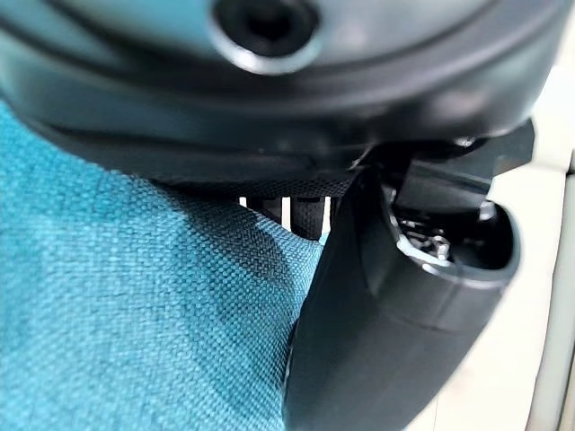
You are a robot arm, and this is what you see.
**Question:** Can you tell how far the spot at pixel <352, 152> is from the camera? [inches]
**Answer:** 2.5 inches

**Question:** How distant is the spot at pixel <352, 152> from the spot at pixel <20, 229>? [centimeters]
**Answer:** 12.7 centimeters

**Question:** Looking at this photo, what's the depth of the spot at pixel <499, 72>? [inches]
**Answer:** 1.9 inches

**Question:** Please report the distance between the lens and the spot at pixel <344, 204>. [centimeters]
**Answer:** 7.7 centimeters

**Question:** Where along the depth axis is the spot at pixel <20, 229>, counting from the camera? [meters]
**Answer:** 0.103 meters

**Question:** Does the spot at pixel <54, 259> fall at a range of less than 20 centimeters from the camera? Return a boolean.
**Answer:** true

